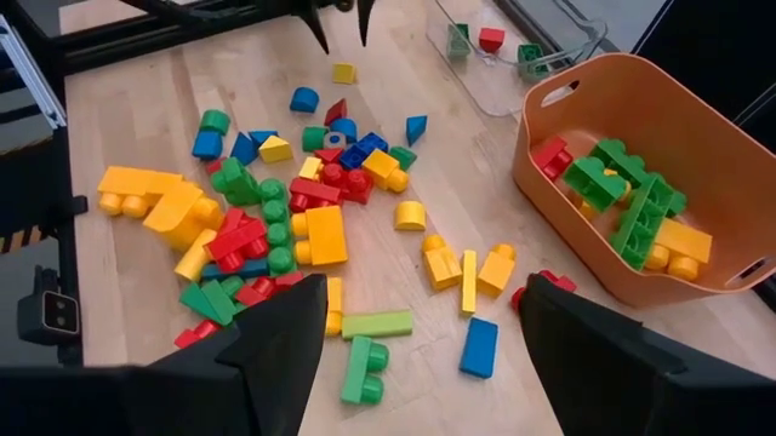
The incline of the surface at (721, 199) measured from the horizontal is 83°.
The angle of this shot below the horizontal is 62°.
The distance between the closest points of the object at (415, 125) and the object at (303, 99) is 14 centimetres.
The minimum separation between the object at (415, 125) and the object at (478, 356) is 24 centimetres.
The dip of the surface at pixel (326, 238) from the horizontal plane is 8°.
